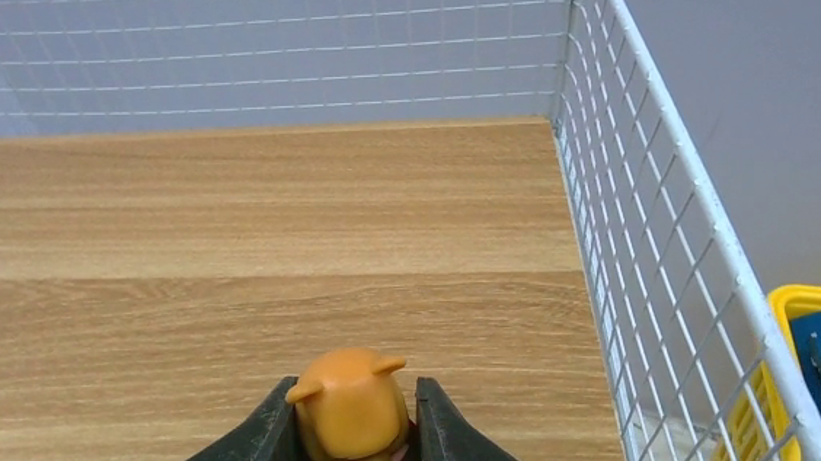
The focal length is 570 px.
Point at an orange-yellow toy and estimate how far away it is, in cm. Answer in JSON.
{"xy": [347, 399], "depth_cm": 11.2}
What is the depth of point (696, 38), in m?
0.33
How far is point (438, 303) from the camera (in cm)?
18.6
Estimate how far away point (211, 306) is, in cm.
19.3
